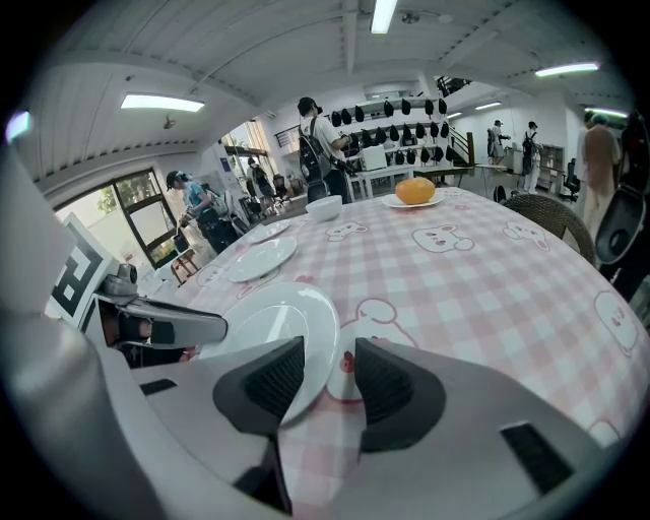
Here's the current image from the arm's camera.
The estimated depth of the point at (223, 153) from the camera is 3.40 metres.
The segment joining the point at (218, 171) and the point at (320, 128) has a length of 3.83 metres.
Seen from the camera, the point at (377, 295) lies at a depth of 0.15 metres.
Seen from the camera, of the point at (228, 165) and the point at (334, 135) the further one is the point at (228, 165).
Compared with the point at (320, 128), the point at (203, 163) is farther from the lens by 1.69 metres.
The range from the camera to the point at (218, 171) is 3.27 metres.
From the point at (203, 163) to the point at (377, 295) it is 4.91 metres.
